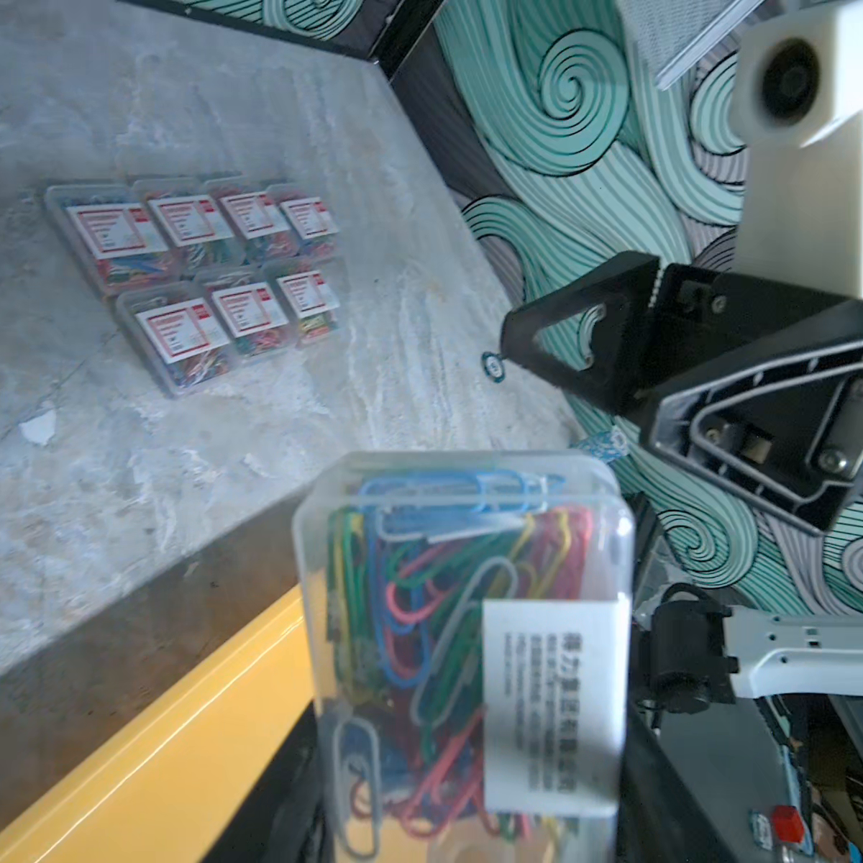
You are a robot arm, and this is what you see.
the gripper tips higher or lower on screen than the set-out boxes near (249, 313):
lower
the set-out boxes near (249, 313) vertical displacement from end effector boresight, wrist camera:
up by 0.3 cm
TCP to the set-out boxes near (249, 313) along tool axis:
30.7 cm
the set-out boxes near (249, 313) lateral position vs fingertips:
left by 16.6 cm
